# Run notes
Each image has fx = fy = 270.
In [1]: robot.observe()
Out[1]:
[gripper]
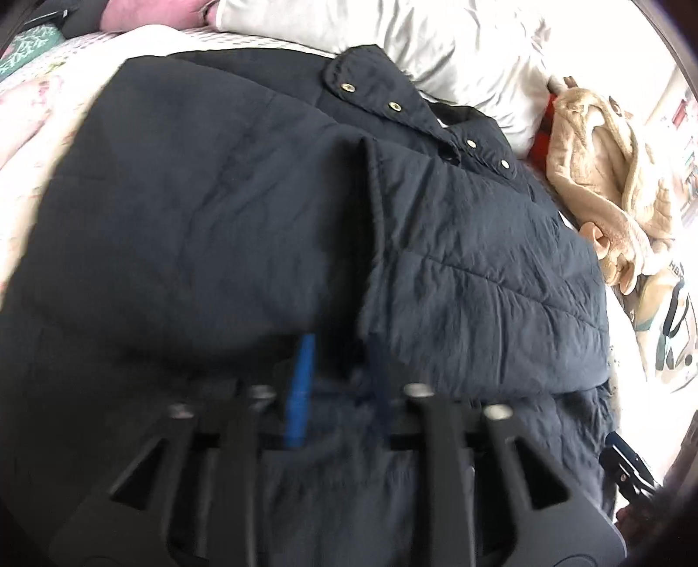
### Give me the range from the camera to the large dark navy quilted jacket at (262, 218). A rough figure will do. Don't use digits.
Thirteen centimetres

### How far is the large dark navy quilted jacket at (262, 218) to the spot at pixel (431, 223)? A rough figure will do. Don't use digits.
Ten centimetres

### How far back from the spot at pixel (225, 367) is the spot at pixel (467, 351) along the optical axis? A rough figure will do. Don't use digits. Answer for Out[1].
Three centimetres

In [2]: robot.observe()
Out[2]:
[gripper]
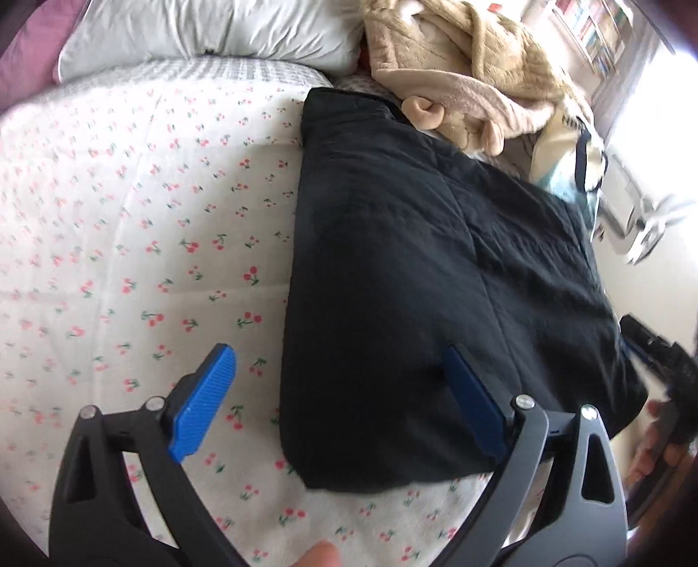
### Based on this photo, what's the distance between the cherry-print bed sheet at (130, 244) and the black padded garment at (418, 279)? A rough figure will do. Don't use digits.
Twenty-three centimetres

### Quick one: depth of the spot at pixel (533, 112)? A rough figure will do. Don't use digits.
Thirty-eight centimetres

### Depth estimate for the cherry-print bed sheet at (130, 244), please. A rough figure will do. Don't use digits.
Nineteen centimetres

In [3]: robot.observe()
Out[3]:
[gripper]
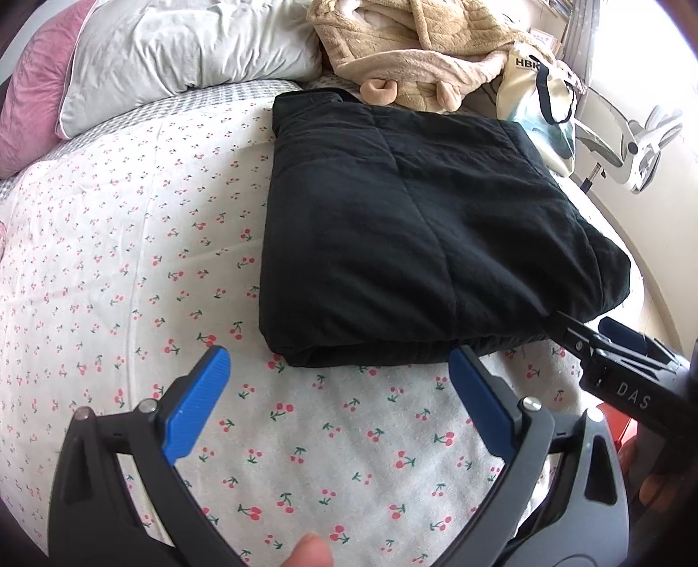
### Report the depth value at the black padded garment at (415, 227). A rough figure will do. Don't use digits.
Sixteen centimetres

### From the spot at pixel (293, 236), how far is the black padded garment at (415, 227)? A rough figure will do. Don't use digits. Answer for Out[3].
Eight centimetres

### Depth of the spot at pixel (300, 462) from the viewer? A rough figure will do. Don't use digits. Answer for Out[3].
Fifteen centimetres

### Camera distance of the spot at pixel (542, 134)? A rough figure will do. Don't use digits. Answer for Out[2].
Forty-four centimetres

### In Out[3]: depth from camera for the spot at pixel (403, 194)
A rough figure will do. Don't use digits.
Nineteen centimetres

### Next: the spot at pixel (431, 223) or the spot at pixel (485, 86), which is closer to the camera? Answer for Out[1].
The spot at pixel (431, 223)

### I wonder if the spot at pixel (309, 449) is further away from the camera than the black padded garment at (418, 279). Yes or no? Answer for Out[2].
No

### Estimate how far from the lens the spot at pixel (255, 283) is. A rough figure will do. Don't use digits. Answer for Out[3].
Twenty-four centimetres

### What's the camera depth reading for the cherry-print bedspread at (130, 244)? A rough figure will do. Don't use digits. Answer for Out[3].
Twenty-five centimetres

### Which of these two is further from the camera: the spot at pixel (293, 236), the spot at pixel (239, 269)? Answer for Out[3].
The spot at pixel (239, 269)

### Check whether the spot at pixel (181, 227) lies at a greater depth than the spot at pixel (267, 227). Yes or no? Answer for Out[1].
No

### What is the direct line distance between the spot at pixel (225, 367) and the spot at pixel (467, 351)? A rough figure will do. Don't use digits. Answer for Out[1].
Thirteen centimetres

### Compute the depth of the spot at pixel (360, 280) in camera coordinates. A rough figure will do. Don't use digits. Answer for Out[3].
Fifteen centimetres

